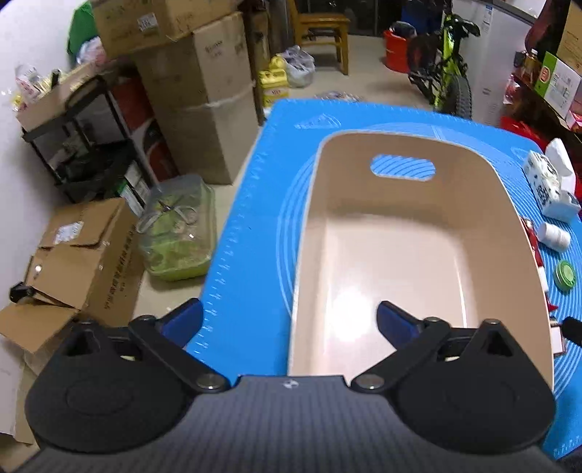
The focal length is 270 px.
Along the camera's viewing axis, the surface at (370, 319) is 27.0 cm out.
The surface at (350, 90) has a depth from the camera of 152.6 cm.
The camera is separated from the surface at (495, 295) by 21.7 cm.
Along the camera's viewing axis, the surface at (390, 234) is 33.1 cm out.
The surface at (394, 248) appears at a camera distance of 31.9 cm.
